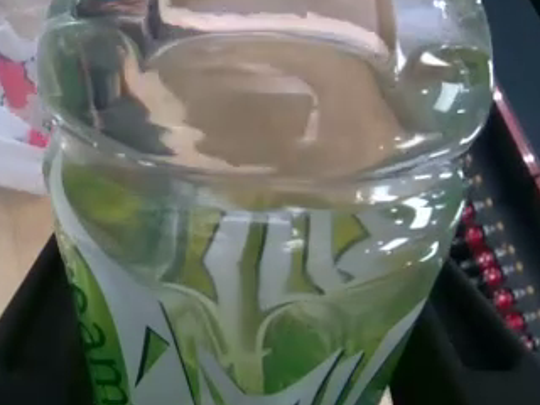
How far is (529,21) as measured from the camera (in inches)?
103.43

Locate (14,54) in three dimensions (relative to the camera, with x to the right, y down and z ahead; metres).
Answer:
(-0.213, -0.124, 0.444)

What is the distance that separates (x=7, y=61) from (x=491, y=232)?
215.6cm

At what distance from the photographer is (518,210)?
229.1cm

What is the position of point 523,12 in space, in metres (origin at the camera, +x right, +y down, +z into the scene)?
(1.096, -0.831, 2.642)

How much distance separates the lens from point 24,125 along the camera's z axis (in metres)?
0.31

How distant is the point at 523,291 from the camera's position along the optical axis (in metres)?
2.21

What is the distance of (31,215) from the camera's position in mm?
388

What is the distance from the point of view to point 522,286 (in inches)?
87.46

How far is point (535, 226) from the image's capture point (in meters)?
2.26

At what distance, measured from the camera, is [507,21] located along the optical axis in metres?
2.63

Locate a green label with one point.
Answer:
[233,380]
